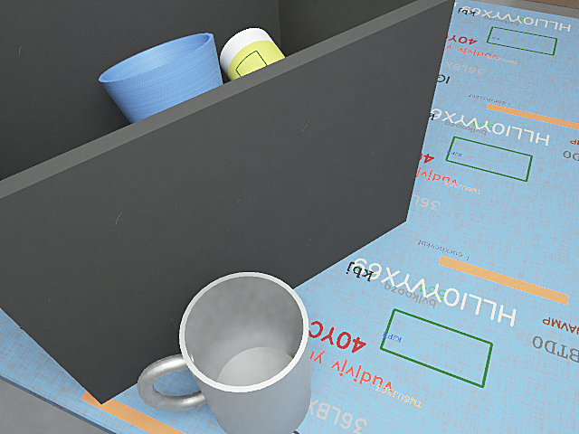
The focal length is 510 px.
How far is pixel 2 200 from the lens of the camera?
222mm

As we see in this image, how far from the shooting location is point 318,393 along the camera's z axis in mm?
382

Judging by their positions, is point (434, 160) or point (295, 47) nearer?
point (295, 47)

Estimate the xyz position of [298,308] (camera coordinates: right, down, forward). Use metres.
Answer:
(0.005, 0.056, 0.309)

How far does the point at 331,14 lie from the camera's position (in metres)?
0.403

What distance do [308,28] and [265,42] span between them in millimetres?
54

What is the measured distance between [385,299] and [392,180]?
100mm

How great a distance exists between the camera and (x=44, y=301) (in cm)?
27.8

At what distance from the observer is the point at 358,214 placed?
41.5 centimetres

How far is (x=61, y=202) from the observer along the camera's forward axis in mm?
240

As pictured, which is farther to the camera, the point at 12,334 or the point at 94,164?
the point at 12,334

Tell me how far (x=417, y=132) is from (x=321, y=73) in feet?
0.419

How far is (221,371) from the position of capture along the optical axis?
1.286 feet

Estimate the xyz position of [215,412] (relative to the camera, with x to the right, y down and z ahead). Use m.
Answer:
(-0.048, 0.127, 0.331)

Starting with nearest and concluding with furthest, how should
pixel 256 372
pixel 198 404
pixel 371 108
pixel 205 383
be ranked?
pixel 205 383
pixel 371 108
pixel 198 404
pixel 256 372

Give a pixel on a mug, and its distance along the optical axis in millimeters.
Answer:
(239, 352), 399 millimeters

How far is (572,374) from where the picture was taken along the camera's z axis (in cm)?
38.2

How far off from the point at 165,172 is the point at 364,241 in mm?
235
